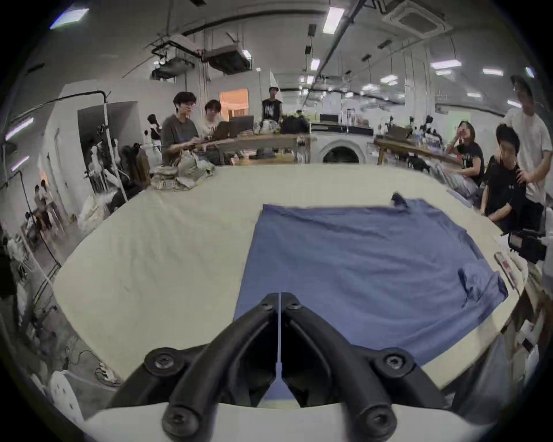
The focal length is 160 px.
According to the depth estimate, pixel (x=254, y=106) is 4881 millimetres from the camera.
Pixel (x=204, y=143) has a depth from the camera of 1245 millimetres.
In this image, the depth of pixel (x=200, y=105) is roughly 4277 millimetres.
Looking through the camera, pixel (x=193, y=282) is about 268 millimetres away.
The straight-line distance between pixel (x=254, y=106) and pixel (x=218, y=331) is 6386 millimetres.
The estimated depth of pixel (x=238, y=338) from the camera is 61 millimetres.
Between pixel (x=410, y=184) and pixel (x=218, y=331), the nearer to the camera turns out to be pixel (x=218, y=331).
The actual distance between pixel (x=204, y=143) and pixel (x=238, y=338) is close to 1524 millimetres.
